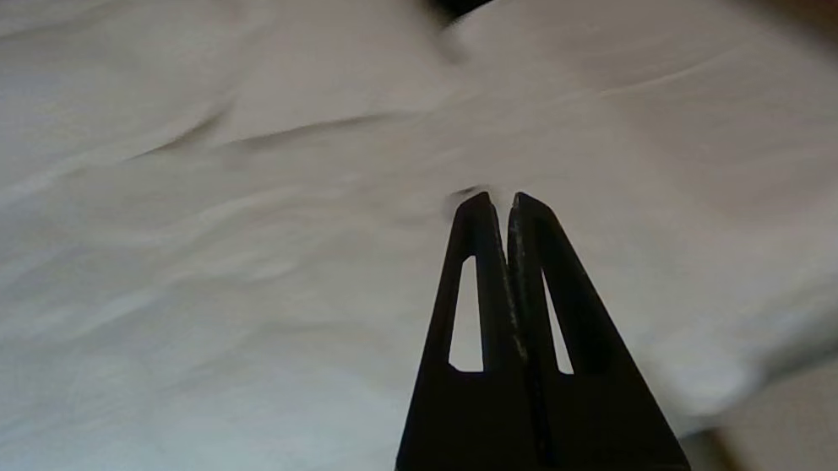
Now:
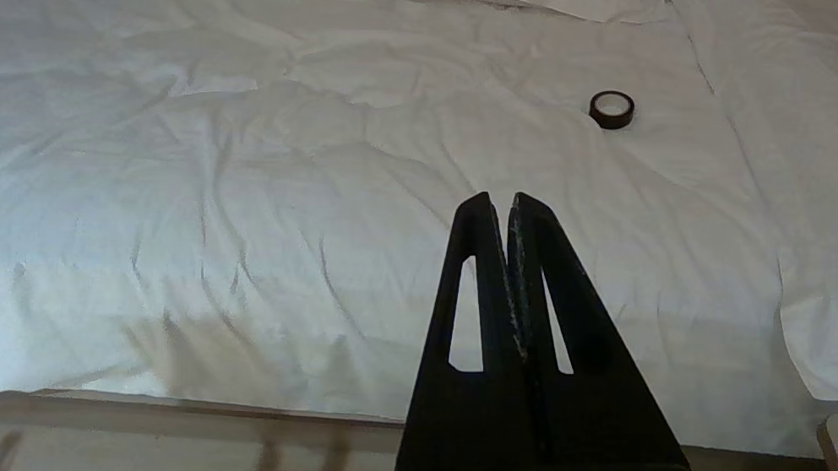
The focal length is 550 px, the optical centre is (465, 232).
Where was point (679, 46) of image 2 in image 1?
[508, 114]
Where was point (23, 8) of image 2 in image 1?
out of view
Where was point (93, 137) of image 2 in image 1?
[13, 420]
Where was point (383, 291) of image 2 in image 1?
[345, 459]
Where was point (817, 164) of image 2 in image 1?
[643, 211]
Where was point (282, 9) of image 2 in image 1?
[142, 201]
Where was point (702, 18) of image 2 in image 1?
[517, 85]
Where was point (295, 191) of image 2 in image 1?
[232, 399]
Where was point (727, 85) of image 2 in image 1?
[557, 148]
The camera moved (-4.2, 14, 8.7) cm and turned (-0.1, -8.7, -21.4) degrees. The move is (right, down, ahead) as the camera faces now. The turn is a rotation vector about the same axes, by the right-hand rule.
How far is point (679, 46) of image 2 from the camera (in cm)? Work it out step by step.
Match in image 1: (508, 114)
Lens distortion: small
With the camera's turn undone = (508, 114) rotated by (0.1, 8.7, 21.4) degrees = (634, 150)
Shift in y = 150 - 46 = 104 px
Pixels from centre = 150 - 232 = -82 px
Depth = (focal length * move down - pixels from centre * move ahead) / shift = (550 * 14 - (-82) * 8.7) / 104 = (7700 - (-713.4)) / 104 = 8413.4 / 104 = 80.9 cm
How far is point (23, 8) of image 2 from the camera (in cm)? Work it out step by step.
Match in image 1: out of view, so can't triangulate
Depth ~ 87.8 cm
